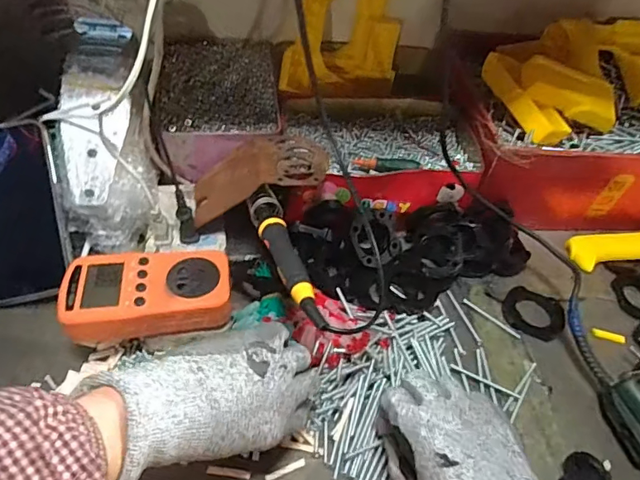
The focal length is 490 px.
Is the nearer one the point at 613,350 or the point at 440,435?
the point at 440,435

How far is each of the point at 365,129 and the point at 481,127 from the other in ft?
0.43

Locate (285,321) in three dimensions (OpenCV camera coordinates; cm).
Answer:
(-3.0, 7.1, 42.7)

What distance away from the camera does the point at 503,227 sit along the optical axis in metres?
0.52

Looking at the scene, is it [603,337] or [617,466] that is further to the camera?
[603,337]

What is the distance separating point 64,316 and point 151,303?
6.1cm

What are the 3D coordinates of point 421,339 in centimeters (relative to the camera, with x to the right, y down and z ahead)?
(9.2, 9.0, 44.3)

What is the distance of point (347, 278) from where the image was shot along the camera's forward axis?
19.28 inches

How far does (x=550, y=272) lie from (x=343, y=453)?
1.012 feet

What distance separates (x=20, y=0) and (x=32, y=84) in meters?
0.09

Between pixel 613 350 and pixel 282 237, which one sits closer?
pixel 282 237

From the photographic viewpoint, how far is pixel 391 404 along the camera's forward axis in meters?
0.34

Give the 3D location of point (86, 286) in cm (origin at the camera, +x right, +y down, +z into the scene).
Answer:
(-18.3, 3.7, 38.6)

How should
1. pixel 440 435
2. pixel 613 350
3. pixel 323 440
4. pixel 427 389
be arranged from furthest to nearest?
1. pixel 613 350
2. pixel 323 440
3. pixel 427 389
4. pixel 440 435

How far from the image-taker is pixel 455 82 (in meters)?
0.61

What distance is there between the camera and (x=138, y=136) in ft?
1.58

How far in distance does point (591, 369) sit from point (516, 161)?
0.665 ft

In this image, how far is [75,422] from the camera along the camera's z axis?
9.19 inches

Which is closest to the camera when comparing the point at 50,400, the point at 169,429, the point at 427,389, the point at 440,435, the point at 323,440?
the point at 50,400

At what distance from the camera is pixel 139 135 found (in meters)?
0.48

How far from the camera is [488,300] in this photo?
0.49m

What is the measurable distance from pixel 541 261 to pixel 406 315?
0.622 ft

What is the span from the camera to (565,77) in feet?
1.70
